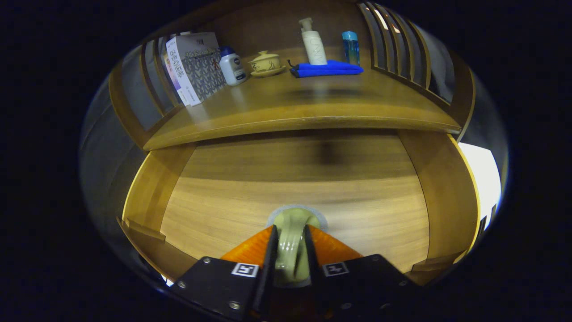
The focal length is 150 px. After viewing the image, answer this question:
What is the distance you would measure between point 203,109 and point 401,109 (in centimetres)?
29.3

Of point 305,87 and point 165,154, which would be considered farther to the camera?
point 165,154

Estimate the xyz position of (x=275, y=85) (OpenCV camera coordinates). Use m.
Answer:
(-0.025, -0.157, 0.210)

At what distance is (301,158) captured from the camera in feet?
0.793

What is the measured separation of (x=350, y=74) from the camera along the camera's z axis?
0.695ft

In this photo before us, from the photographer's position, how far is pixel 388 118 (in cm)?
10.7

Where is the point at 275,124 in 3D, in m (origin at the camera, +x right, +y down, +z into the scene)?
(-0.014, -0.045, 0.130)

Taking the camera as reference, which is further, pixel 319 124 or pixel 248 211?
pixel 248 211

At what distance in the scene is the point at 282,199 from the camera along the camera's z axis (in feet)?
0.657

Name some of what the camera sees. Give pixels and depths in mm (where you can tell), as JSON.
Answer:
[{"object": "open drawer", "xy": [294, 196], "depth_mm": 200}, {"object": "pale cup", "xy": [291, 243]}, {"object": "countertop", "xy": [313, 105], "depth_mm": 136}]

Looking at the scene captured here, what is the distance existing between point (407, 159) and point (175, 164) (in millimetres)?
474

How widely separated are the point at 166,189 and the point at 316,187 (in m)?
0.308

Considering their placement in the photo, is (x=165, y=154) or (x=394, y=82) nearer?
(x=394, y=82)

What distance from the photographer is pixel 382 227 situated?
0.146m

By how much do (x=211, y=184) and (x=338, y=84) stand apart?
0.941 ft

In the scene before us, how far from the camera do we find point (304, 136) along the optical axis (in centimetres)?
27.7

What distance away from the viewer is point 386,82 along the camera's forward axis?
0.607 ft

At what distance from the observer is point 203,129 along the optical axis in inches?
5.89
